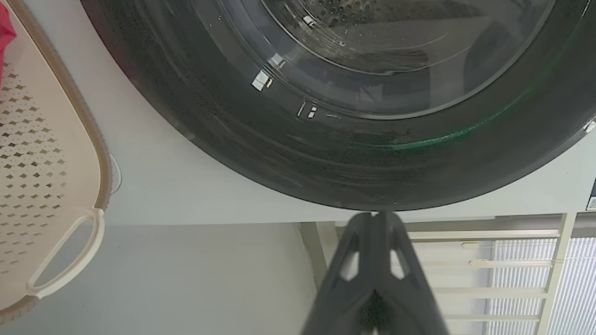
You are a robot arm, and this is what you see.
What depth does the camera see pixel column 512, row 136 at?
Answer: Roughly 35.9 centimetres.
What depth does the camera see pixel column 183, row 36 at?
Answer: Roughly 37.6 centimetres.
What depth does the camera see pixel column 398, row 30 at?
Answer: Roughly 38.6 centimetres.
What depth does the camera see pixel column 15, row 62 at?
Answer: Roughly 44.8 centimetres.
